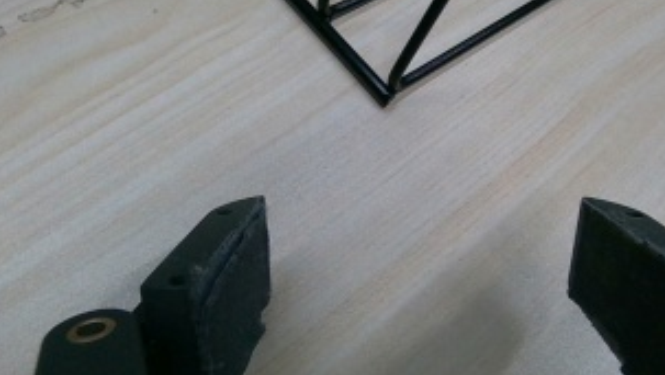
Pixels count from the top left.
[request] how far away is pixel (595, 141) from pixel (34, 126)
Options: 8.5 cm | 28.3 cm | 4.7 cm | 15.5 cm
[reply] 15.5 cm
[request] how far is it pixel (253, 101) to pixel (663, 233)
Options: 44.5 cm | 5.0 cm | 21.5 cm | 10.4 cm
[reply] 10.4 cm
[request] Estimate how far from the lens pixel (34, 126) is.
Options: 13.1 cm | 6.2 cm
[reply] 13.1 cm
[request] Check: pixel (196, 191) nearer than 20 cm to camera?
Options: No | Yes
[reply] Yes
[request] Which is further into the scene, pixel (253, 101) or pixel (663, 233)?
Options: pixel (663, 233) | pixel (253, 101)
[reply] pixel (253, 101)
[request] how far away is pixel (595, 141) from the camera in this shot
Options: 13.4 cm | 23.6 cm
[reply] 13.4 cm
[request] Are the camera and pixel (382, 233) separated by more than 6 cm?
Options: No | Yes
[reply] Yes
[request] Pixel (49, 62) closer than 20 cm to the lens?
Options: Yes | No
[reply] Yes
